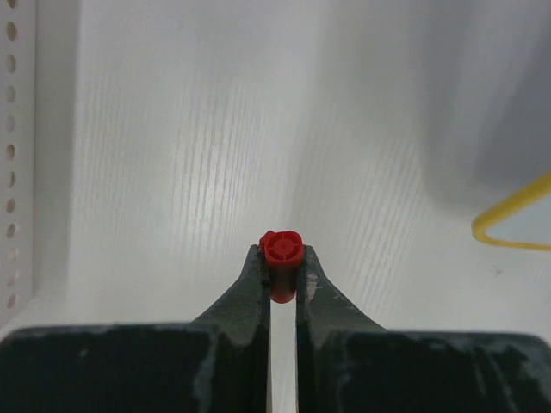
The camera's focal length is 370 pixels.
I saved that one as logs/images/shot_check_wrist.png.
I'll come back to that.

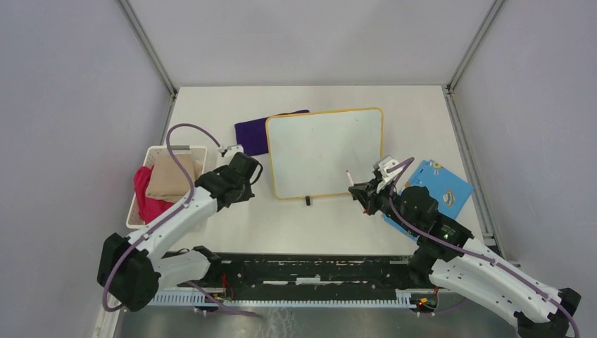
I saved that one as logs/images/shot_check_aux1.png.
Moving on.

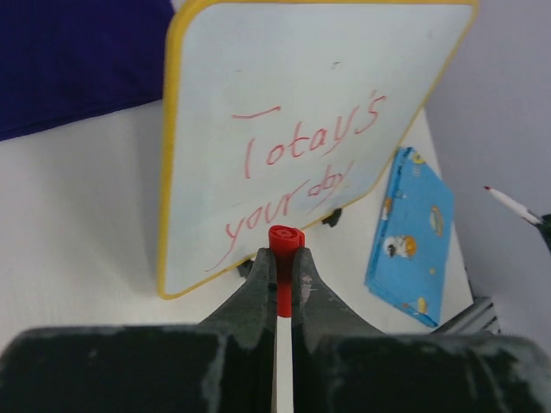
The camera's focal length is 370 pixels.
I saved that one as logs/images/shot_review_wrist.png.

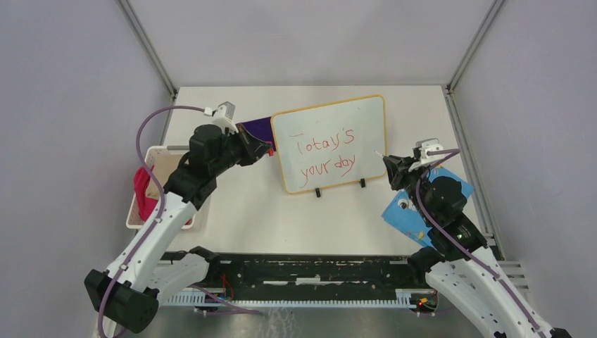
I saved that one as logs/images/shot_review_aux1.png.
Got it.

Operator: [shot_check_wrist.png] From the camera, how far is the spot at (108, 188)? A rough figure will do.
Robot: 23 centimetres
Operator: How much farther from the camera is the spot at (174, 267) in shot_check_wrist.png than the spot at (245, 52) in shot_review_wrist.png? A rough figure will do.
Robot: 4 centimetres
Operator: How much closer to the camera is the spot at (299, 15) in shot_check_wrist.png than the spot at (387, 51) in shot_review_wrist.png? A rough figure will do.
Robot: 11 centimetres
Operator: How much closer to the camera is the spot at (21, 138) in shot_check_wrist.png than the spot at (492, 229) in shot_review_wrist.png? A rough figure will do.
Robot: 56 centimetres
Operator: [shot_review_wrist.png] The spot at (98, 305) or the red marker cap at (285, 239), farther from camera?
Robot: the spot at (98, 305)
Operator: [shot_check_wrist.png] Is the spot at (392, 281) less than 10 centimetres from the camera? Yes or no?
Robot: no
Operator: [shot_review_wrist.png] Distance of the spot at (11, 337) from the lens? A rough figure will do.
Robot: 30 centimetres
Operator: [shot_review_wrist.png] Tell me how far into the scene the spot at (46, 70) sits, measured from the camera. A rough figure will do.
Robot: 34 centimetres
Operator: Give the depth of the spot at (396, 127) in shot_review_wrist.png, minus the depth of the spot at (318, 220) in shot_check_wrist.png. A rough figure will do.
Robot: 22 centimetres
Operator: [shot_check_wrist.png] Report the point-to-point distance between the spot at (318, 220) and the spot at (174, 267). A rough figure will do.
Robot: 10 centimetres
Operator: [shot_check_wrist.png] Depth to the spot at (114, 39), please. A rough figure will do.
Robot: 21 centimetres
